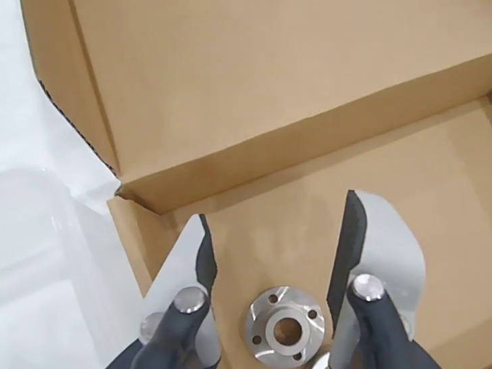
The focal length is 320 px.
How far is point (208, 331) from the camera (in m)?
0.088
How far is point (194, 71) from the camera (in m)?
0.192
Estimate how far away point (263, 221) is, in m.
0.241
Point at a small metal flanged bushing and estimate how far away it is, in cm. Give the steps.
Position in the image: (283, 332)
Endpoints: (284, 286), (284, 368)
Span in the image = 368 - 286 = 82 px
Physical span ≈ 5.4 cm
Depth = focal length * physical span / span in the image = 320 * 5.4 / 82 = 21.1 cm
